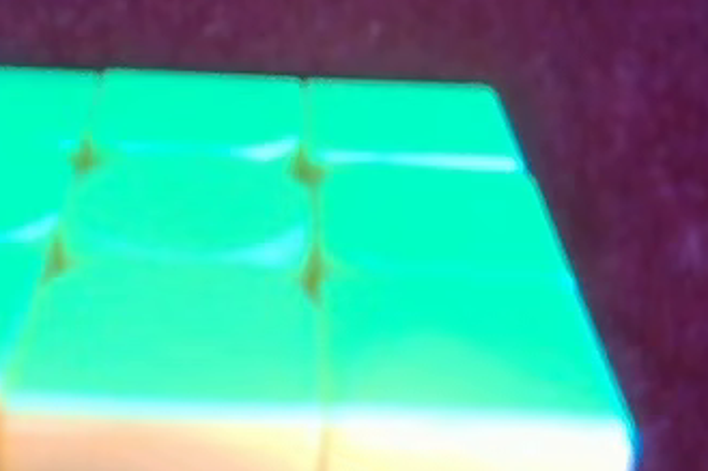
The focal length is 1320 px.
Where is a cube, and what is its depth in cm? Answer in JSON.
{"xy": [162, 439], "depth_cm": 7.9}
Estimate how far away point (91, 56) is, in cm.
12.6
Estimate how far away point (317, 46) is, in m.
0.12
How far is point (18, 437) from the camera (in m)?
0.08
